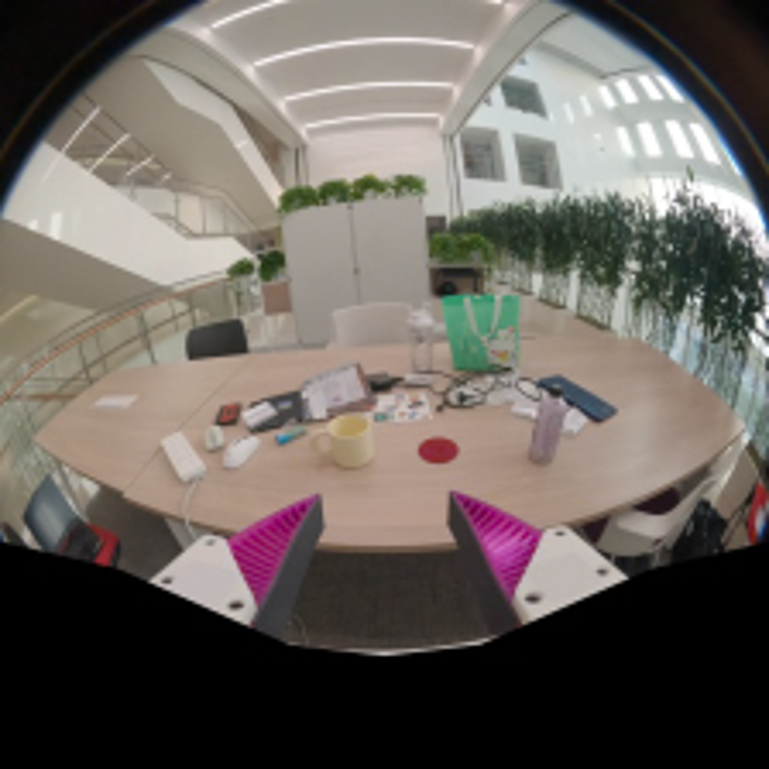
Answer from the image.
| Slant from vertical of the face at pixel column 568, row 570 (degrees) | 70 |
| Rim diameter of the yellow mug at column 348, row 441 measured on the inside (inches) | 3.2 |
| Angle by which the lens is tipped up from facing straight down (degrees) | 64 |
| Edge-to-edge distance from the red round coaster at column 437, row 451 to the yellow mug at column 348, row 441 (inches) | 3.9 |
